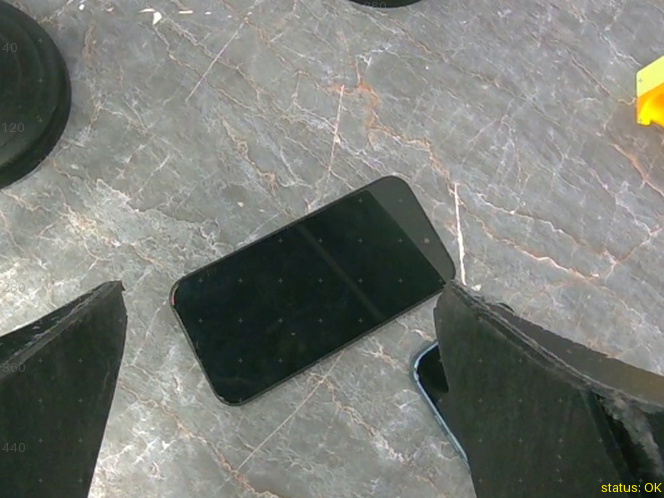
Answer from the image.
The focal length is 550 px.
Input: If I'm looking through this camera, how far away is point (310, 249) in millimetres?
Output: ~295 millimetres
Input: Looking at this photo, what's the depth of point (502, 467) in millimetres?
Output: ~108 millimetres
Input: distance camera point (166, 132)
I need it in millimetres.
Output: ~294 millimetres
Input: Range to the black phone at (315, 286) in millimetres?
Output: ~291 millimetres
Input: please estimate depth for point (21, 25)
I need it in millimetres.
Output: ~273 millimetres
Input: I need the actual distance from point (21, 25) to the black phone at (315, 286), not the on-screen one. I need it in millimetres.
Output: ~211 millimetres
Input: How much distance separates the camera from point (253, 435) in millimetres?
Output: ~275 millimetres
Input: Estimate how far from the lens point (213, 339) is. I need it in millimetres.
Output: ~272 millimetres
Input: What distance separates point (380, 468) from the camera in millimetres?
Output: ~288 millimetres
